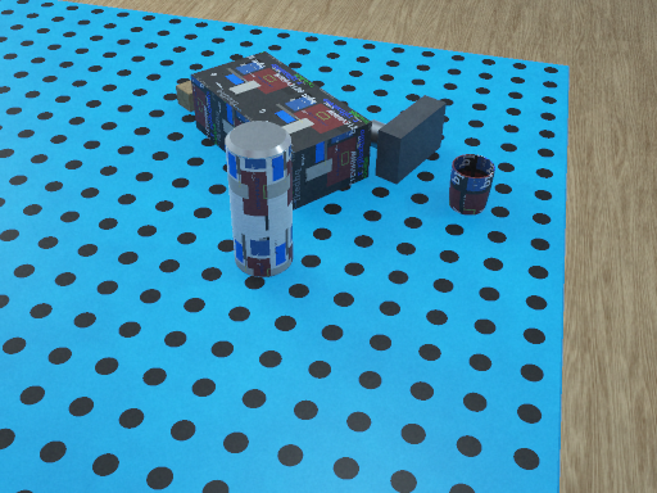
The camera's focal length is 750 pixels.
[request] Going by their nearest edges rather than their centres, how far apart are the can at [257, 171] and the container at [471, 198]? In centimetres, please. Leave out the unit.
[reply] 17
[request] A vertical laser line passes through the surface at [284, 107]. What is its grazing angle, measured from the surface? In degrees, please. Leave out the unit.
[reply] 90
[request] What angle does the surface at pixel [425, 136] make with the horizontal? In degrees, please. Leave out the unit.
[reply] 90
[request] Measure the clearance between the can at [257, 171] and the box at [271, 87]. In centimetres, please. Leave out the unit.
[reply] 5
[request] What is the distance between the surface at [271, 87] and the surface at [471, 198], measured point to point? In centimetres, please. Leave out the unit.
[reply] 24
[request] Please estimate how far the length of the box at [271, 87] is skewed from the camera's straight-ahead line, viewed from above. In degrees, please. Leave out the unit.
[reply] 38
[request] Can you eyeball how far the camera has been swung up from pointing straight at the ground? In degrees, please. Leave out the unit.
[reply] 50
